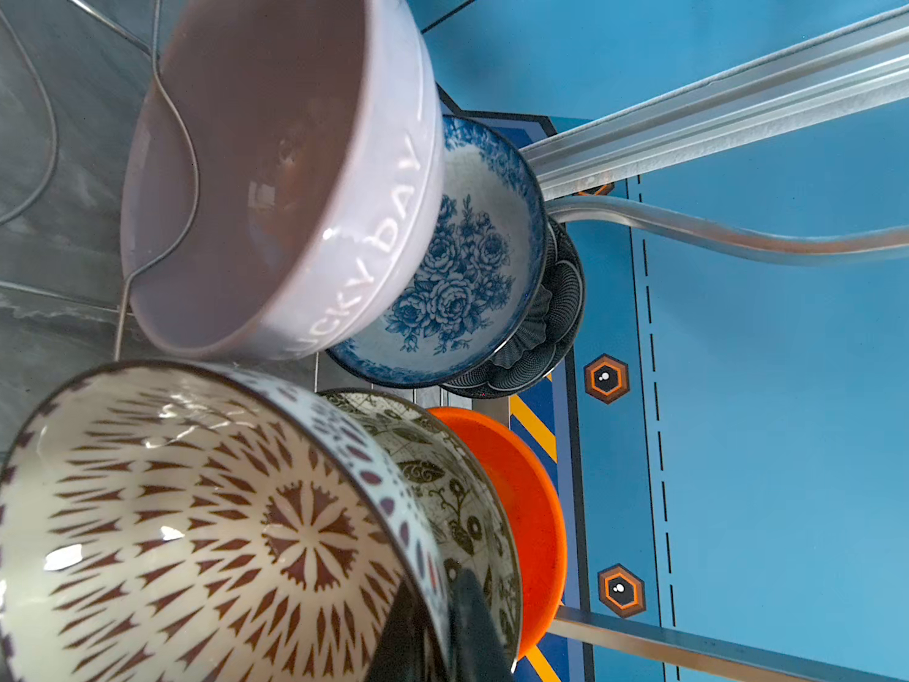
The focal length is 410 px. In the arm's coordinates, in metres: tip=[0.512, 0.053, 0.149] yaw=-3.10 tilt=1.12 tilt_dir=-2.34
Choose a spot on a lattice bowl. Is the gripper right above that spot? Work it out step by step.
Lattice bowl: pixel (197, 540)
Going straight down, the gripper lands at: (276, 554)
Offset right in the image ≈ -0.015 m
Offset up in the image ≈ 0.004 m
Image right, in the arm's axes = (cos(yaw), sin(yaw)) = (cos(-3.10), sin(-3.10)) = (-0.999, -0.042)
Image up, in the arm's axes = (-sin(yaw), cos(yaw)) = (0.042, -0.999)
Move = offset right × image right + offset up × image up = -0.015 × (-0.999, -0.042) + 0.004 × (0.042, -0.999) = (0.015, -0.003) m
New position = tip + move = (0.512, 0.053) + (0.015, -0.003) = (0.527, 0.050) m
Distance to move = √(0.015² + (-0.003)²) = 0.015 m
Lined up (within 0.02 m)? 0.015 < 0.02, so yes
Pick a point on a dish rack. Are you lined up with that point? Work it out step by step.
Dish rack: pixel (787, 668)
Going straight down, the gripper lands at: (276, 554)
Offset right in the image ≈ 0.204 m
Offset up in the image ≈ -0.068 m
Image right, in the arm's axes = (cos(yaw), sin(yaw)) = (cos(-3.10), sin(-3.10)) = (-0.999, -0.042)
Image up, in the arm's axes = (-sin(yaw), cos(yaw)) = (0.042, -0.999)
Move = offset right × image right + offset up × image up = 0.204 × (-0.999, -0.042) + (-0.068) × (0.042, -0.999) = (-0.207, 0.059) m
New position = tip + move = (0.512, 0.053) + (-0.207, 0.059) = (0.305, 0.112) m
Distance to move = √((-0.207)² + 0.059²) = 0.215 m
Lined up (within 0.02 m)? 0.215 ≥ 0.02, so no
